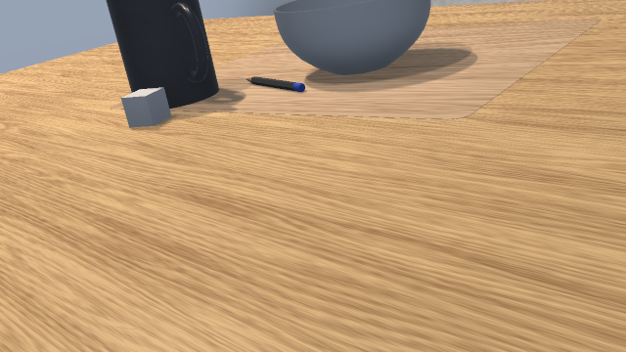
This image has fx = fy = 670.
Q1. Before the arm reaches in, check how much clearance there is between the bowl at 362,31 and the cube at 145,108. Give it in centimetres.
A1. 12 centimeters.

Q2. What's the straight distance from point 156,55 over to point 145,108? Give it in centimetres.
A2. 7 centimeters.

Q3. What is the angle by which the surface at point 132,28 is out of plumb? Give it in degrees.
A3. 0 degrees.

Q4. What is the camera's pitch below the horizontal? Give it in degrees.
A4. 20 degrees.

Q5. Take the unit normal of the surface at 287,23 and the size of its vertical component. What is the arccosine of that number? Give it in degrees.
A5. 86 degrees.

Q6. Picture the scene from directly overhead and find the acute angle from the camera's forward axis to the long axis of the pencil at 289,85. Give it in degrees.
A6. 31 degrees.

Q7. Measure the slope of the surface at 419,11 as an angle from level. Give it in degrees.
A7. 80 degrees.

